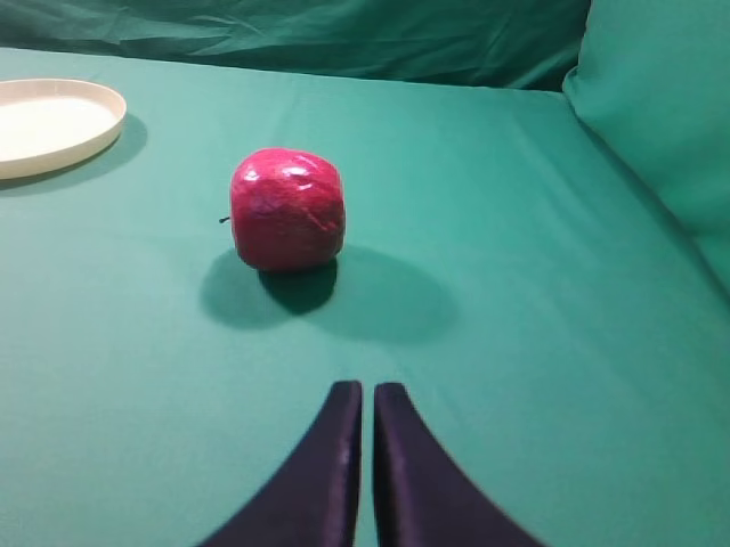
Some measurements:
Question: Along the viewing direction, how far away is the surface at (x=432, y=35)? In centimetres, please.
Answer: 68.7 centimetres

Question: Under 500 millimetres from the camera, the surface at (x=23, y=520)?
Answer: Yes

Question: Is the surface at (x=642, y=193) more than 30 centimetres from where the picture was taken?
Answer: Yes

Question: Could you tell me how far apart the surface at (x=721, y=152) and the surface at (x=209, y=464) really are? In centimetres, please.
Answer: 38.6 centimetres

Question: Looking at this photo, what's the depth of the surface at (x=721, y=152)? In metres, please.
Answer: 0.394 metres

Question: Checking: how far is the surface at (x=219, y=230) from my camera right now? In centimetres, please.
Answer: 41.2 centimetres

